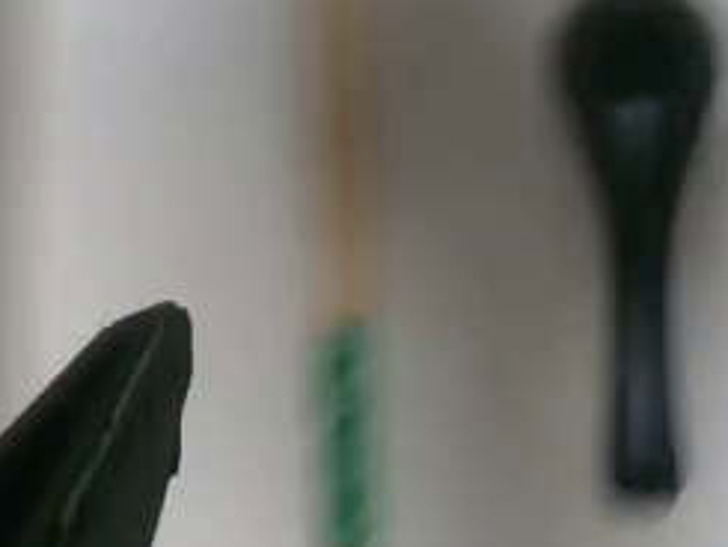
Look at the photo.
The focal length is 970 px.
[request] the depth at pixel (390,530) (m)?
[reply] 0.273 m or so.
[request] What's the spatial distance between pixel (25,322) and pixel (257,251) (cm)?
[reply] Roughly 7.1 cm.
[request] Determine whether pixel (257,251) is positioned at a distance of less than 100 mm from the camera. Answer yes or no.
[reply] no
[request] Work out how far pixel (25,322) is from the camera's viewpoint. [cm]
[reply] Maybe 29.8 cm.
